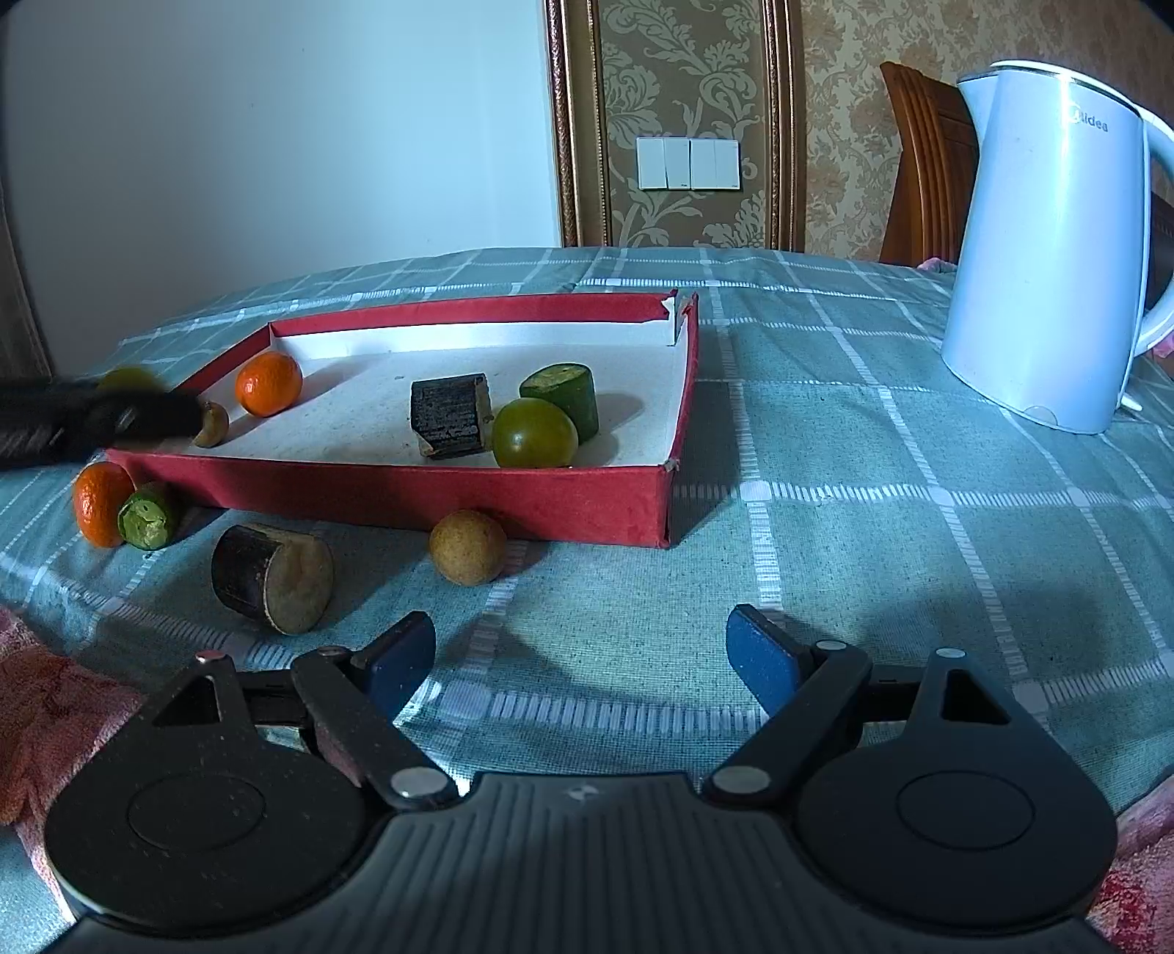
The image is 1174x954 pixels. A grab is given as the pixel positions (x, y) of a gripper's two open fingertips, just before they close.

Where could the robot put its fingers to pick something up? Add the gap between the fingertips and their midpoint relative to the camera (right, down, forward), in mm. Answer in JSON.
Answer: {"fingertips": [[203, 656], [330, 536]], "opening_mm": 70, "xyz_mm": [-113, 38, 172]}

